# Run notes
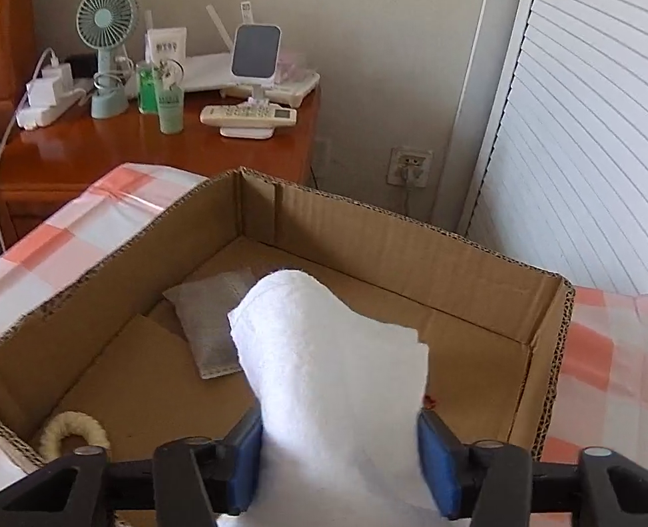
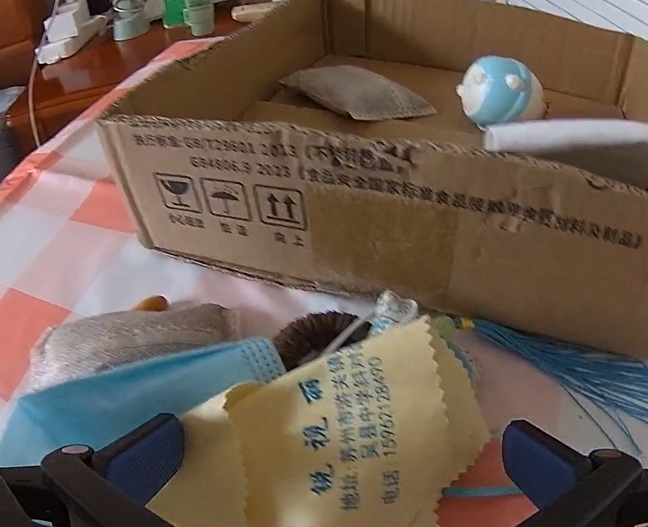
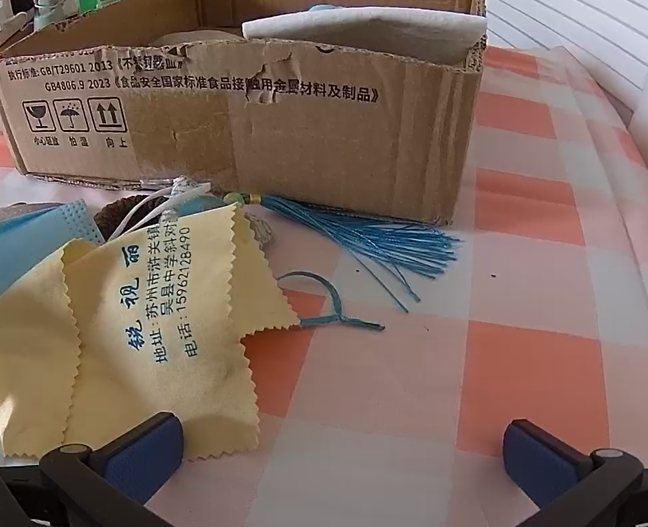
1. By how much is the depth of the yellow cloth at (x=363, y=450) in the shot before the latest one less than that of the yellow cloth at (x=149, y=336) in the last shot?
2.2cm
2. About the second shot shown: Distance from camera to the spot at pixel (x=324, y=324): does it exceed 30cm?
no
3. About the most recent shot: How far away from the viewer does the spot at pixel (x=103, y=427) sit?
14.5cm
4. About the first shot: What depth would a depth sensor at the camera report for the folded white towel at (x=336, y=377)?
13.3cm
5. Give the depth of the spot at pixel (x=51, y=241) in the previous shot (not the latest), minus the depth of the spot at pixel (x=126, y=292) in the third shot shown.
10.2cm
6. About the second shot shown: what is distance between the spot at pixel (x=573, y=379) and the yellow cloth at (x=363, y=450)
9.9cm
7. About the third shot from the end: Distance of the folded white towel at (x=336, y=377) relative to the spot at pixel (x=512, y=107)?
80.1cm
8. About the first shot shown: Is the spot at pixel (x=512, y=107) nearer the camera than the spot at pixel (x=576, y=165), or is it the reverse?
the spot at pixel (x=576, y=165)
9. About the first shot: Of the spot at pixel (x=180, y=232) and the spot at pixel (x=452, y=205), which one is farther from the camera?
the spot at pixel (x=452, y=205)
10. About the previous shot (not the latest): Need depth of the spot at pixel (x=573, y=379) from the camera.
17.4cm
